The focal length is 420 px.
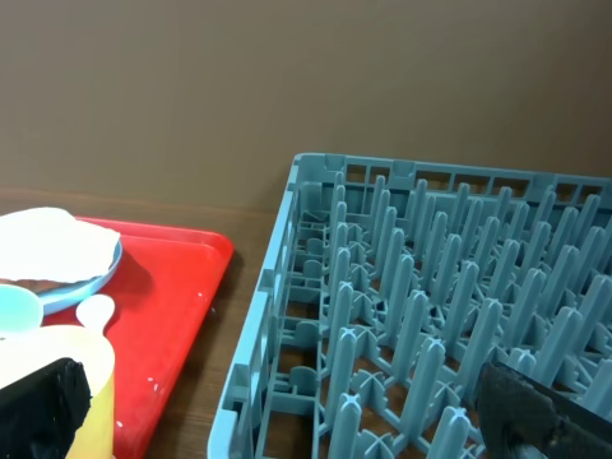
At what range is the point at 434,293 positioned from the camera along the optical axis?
0.430m

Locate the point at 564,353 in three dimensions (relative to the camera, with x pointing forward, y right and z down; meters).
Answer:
(0.327, 0.197, 0.095)

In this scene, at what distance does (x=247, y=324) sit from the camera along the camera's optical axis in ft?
0.797

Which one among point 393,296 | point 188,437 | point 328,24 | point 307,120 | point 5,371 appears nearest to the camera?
point 5,371

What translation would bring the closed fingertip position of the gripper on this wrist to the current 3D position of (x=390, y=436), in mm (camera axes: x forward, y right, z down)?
(190, 64, 107)

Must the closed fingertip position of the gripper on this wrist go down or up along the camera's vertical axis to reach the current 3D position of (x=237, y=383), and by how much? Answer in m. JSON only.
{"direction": "down", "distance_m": 0.045}

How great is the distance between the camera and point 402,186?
59.0cm

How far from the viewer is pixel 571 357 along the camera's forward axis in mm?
361

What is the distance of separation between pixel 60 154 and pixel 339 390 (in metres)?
0.580

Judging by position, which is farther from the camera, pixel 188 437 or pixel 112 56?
pixel 112 56

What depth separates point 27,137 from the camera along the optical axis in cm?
61.1

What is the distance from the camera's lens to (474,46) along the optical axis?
52.0cm

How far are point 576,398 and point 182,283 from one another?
0.367 m

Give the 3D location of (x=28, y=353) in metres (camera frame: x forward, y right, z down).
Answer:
(0.228, -0.161, 0.072)

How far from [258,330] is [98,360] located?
0.092m

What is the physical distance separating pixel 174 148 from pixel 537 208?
52.1 centimetres

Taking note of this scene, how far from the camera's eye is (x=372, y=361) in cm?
35.3

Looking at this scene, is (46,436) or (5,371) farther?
(5,371)

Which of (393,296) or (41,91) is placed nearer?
(393,296)

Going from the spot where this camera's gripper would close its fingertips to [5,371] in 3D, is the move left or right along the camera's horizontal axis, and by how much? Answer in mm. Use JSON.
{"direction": "left", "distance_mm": 162}

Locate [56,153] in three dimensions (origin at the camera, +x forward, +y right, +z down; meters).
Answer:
(0.621, -0.391, -0.119)

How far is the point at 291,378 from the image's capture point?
31.3 cm

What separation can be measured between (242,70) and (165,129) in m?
0.144

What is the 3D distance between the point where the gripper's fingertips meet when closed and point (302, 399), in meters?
0.226

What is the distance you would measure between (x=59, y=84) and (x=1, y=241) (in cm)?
29.2

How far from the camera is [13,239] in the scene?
393 millimetres

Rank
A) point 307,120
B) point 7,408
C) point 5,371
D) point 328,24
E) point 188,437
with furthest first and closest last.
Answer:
point 307,120 > point 328,24 > point 188,437 > point 5,371 > point 7,408
